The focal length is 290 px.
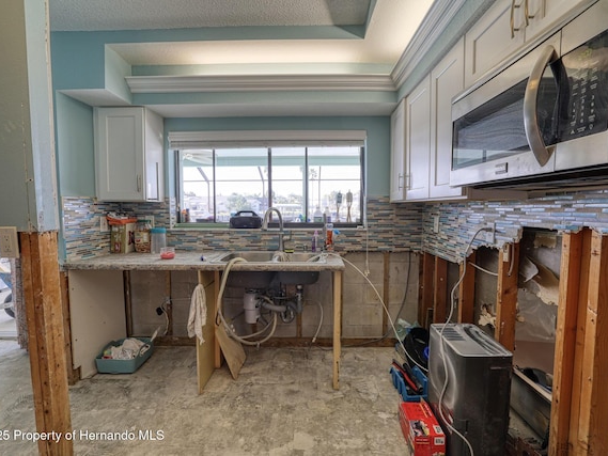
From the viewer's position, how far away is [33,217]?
46.5 inches

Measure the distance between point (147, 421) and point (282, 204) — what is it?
6.18 feet

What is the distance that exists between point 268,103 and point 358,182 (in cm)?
109

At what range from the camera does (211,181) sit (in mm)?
2793

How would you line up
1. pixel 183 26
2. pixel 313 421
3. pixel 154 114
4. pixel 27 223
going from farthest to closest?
pixel 154 114, pixel 183 26, pixel 313 421, pixel 27 223

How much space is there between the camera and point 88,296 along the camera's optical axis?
2.29m

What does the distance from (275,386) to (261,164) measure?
1885 millimetres

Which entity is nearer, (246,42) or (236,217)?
(246,42)

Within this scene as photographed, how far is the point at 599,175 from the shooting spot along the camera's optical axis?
81 cm

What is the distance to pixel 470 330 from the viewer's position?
5.26ft

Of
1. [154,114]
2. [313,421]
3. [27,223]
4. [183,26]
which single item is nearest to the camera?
[27,223]

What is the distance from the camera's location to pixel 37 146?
1.18 meters

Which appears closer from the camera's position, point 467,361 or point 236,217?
point 467,361

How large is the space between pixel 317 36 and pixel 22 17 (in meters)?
1.58

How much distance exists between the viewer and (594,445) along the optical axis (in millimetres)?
1061

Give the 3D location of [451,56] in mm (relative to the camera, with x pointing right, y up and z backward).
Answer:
(748, 870, -1427)

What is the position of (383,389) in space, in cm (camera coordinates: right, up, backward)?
(57, -115, -202)

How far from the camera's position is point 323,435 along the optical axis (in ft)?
5.37

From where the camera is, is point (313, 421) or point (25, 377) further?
point (25, 377)

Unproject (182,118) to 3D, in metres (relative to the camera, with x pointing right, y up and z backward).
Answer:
(-1.10, 1.00, -2.64)

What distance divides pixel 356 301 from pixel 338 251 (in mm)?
499

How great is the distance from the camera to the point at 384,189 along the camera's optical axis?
2608 mm

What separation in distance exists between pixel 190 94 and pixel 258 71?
1.90 ft
